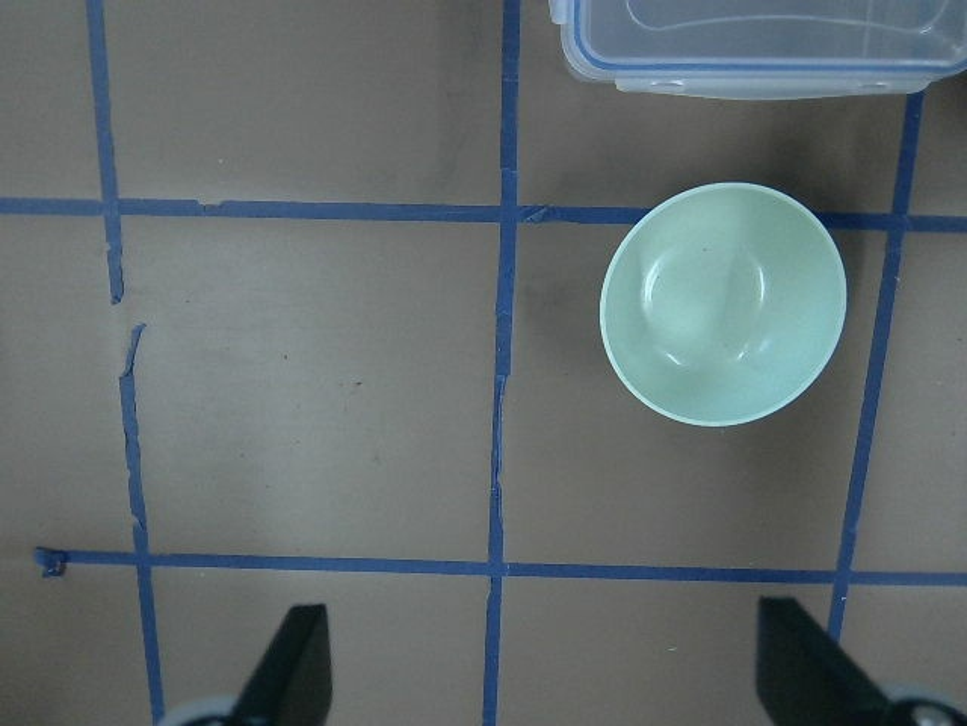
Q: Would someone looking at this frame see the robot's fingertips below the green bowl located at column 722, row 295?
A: yes
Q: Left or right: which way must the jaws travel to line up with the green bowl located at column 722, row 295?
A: right
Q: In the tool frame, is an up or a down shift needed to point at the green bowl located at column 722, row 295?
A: up
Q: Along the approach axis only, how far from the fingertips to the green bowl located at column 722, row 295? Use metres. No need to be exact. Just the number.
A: 0.28
